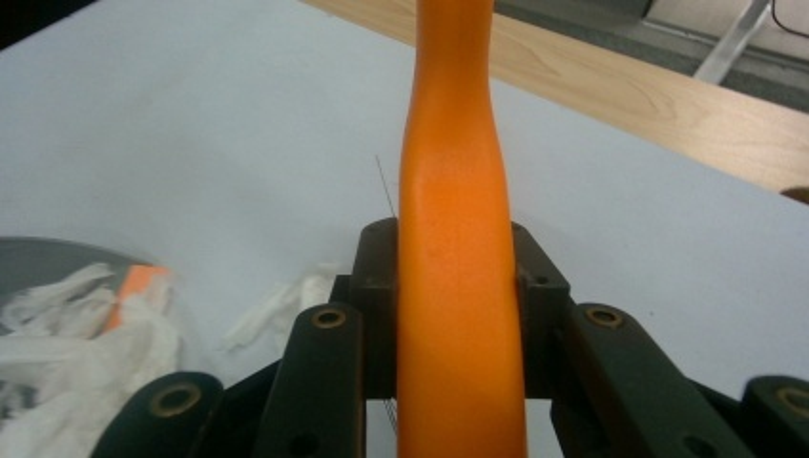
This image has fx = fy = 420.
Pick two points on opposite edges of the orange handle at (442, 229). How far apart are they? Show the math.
Real size ≈ 2.2 cm
Opposite edges: (399, 231), (509, 227)
Apparent size = √((509 - 399)² + (231 - 227)²) = 110 px
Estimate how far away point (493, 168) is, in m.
0.09
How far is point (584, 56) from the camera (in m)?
0.31
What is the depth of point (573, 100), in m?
0.28
